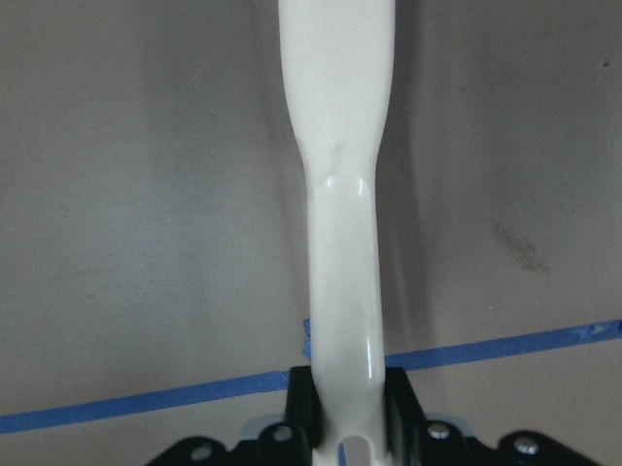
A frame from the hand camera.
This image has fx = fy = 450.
estimated depth of the spot at (183, 422): 23.9 centimetres
the spot at (396, 92) depth: 21.4 centimetres
camera range to the spot at (254, 418): 23.8 centimetres
camera proximity the spot at (379, 32) vs the spot at (469, 32): The spot at (379, 32)
Euclidean the spot at (254, 418)–the spot at (469, 32): 22.0 centimetres
the spot at (331, 54) camera depth: 14.4 centimetres
